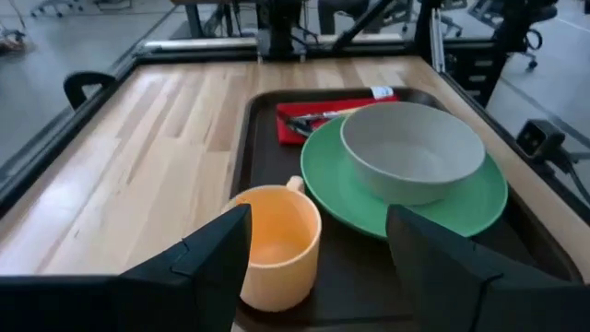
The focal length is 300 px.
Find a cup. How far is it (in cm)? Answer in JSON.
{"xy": [276, 244], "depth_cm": 32.3}
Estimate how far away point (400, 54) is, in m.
0.773
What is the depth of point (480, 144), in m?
0.348
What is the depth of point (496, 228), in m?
0.348
